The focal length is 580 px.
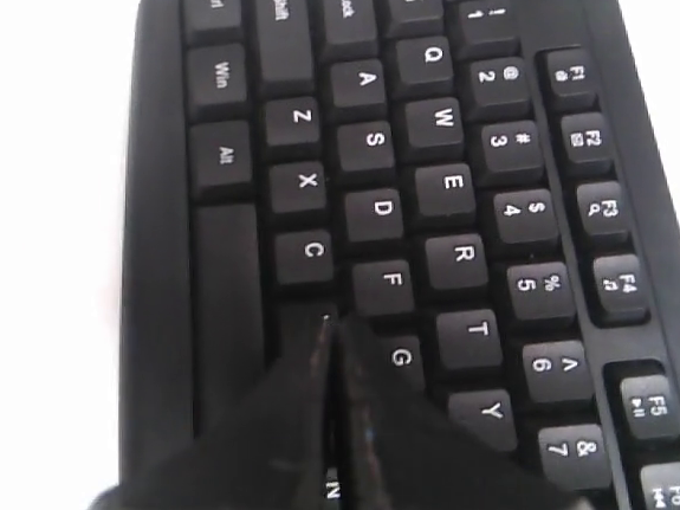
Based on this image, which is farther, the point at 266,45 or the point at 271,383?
the point at 266,45

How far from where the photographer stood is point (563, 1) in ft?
0.54

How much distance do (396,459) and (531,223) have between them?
0.322ft

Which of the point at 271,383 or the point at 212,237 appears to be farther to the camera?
the point at 212,237

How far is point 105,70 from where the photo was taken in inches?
7.11

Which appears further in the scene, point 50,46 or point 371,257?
point 50,46

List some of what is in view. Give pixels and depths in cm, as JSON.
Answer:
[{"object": "keyboard", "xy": [375, 143], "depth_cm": 15.5}]

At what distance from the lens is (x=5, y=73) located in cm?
18.1

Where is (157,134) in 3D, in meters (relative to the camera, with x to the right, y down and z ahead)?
(-0.051, -0.034, 0.161)

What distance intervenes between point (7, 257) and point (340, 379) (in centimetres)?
12.2

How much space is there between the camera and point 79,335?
0.16m

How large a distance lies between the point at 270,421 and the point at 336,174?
0.09 metres

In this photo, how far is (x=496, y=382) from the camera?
0.14 meters

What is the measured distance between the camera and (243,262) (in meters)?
0.15

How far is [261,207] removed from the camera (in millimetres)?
154

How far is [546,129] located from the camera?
157 mm

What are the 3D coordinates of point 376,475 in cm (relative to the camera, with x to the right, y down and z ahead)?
(0.4, 2.3, 6.2)

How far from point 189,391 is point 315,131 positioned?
0.07m
